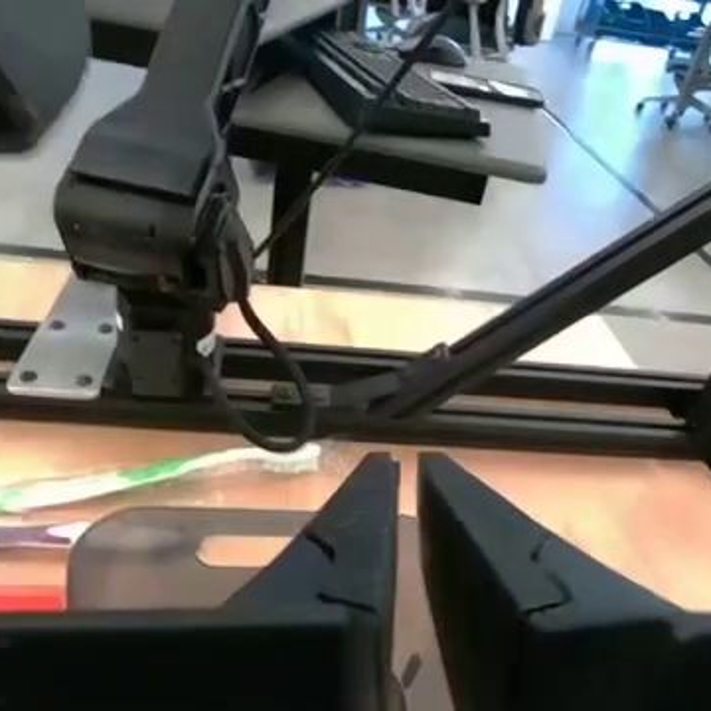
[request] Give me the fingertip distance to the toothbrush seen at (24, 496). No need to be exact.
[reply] 11 in
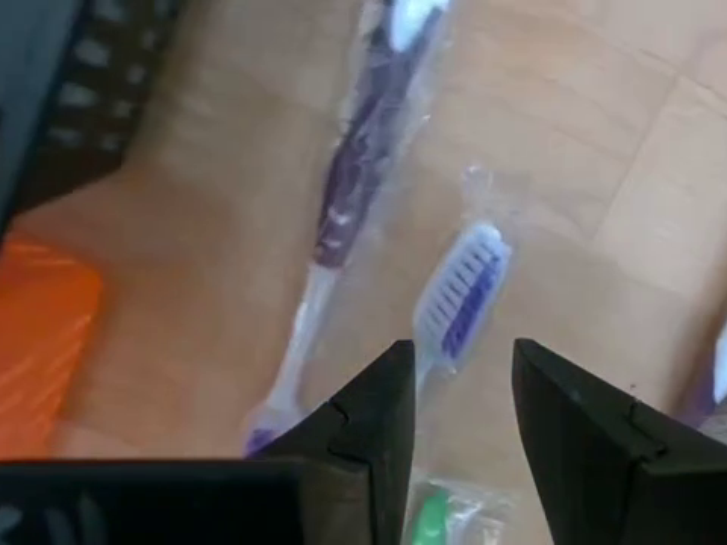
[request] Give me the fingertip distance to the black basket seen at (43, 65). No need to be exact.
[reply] 3 in
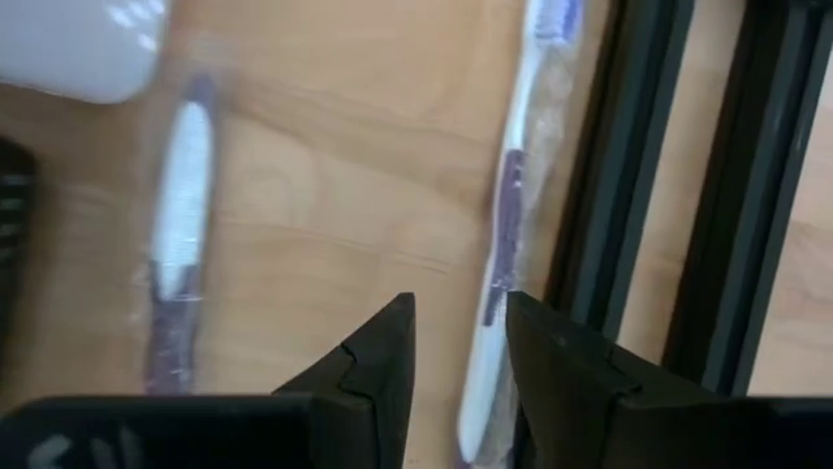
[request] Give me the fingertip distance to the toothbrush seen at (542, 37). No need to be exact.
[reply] 4 in
